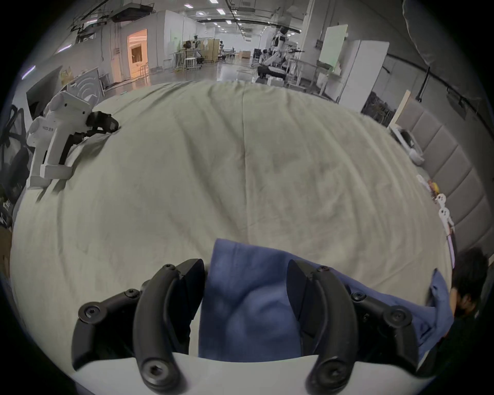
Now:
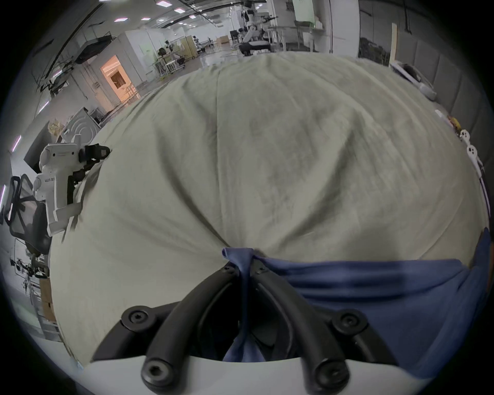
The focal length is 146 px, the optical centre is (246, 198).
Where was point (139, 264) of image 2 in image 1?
[151, 258]
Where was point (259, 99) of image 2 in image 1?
[280, 138]
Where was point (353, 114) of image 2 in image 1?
[347, 174]
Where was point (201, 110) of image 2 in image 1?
[228, 129]
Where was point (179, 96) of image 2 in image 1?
[204, 103]
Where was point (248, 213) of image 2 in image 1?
[269, 232]
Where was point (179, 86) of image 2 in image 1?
[204, 92]
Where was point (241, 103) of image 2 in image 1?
[265, 136]
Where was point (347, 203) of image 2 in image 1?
[334, 238]
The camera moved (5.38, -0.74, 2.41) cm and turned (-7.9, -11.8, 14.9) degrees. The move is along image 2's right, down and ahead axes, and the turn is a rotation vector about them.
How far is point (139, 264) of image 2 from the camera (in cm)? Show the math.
Same point in image 1: (151, 258)
Lens distortion: too large to triangulate
Estimated depth ≈ 10.3 cm
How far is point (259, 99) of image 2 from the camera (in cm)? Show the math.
Same point in image 1: (280, 138)
Lens distortion: too large to triangulate
Estimated depth ≈ 18.4 cm
